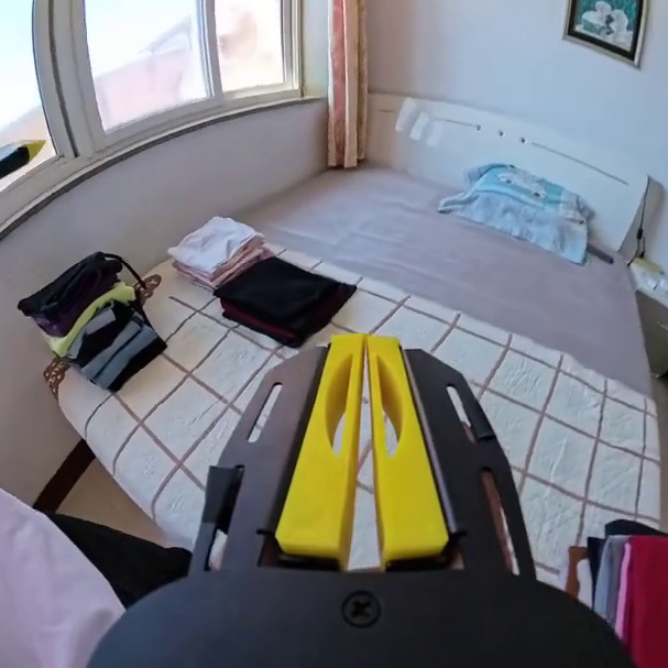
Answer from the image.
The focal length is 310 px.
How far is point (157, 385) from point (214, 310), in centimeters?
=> approx. 33.4 centimeters
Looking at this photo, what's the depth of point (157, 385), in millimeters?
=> approx. 842 millimeters
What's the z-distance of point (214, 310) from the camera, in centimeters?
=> approx. 106.2 centimeters
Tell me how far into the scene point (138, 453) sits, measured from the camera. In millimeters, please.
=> approx. 690 millimeters
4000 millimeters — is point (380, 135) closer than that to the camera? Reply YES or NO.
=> YES
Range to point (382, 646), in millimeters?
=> approx. 32 millimeters
